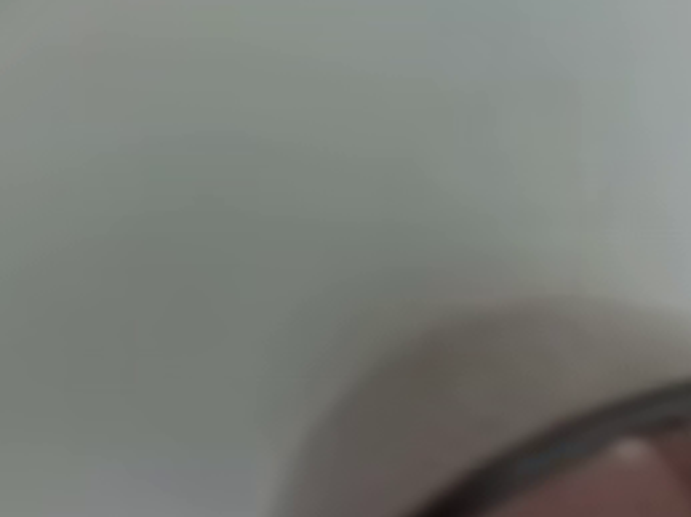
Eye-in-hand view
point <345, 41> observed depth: 17.7 cm.
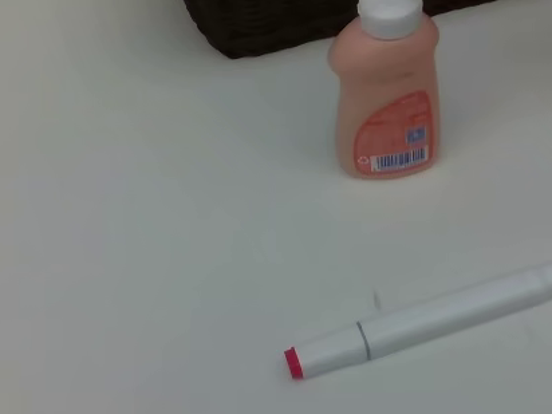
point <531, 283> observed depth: 38.6 cm.
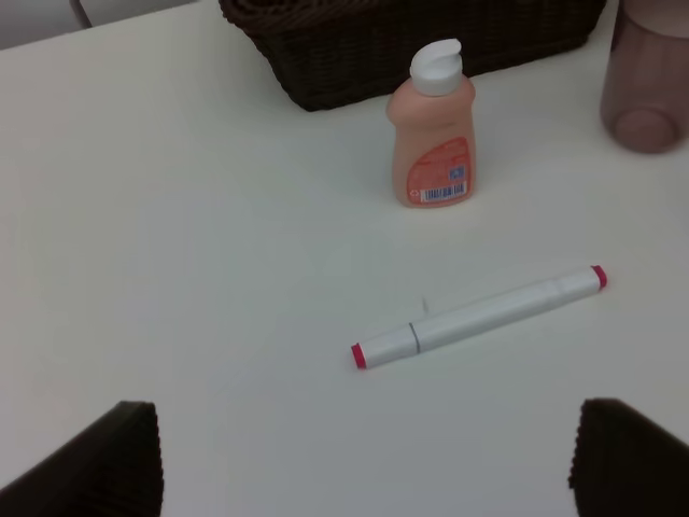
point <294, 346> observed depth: 39.6 cm.
